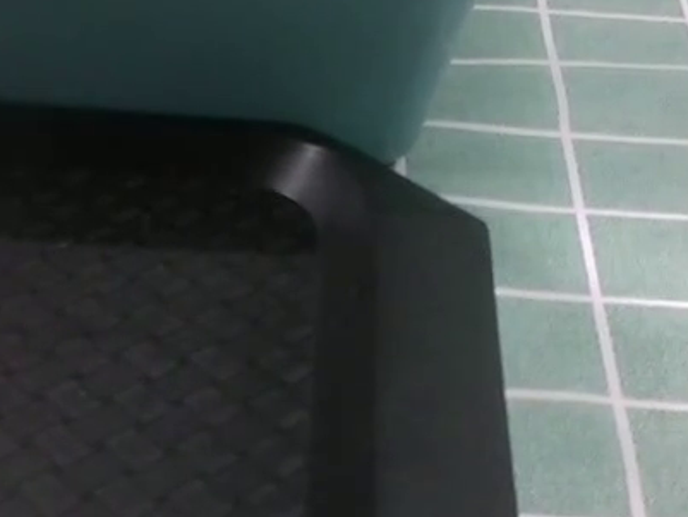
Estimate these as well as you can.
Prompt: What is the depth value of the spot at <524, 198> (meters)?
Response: approx. 0.413 meters

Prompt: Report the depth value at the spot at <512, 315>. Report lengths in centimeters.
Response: approx. 36.8 centimeters

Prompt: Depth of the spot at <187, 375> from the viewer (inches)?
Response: approx. 13.4 inches

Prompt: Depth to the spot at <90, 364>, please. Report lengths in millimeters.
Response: approx. 342 millimeters

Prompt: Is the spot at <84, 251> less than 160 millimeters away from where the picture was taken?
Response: no

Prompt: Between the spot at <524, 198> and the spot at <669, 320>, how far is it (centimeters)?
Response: approx. 6.1 centimeters

